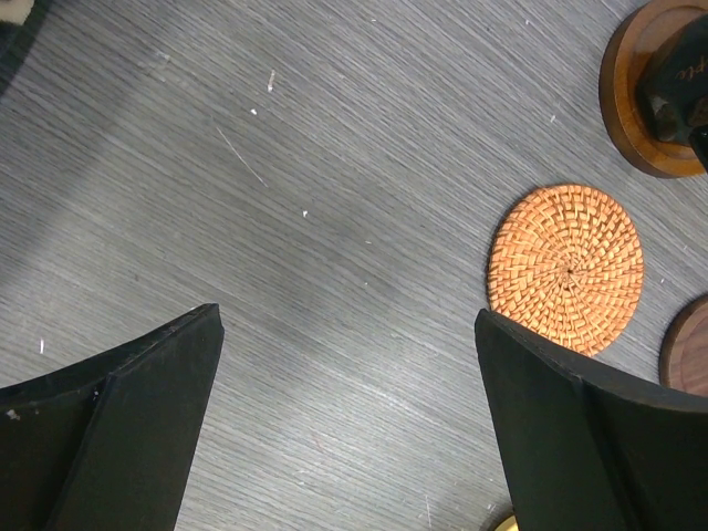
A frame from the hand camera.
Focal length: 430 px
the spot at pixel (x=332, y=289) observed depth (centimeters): 22.9
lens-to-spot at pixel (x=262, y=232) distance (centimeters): 21.8
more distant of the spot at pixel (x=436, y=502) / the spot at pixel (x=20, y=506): spot at pixel (x=436, y=502)
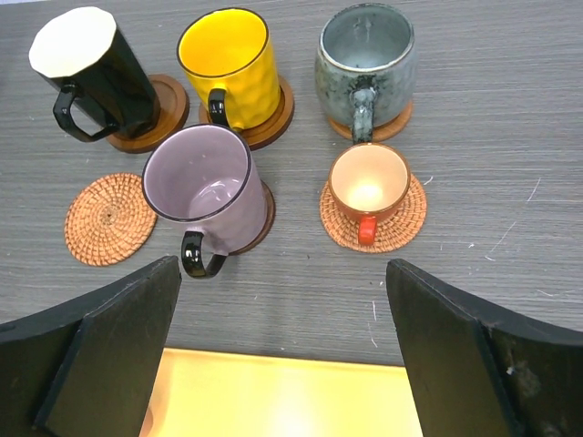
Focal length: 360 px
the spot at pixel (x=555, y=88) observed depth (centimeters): 36.1
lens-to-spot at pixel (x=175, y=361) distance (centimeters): 31.3
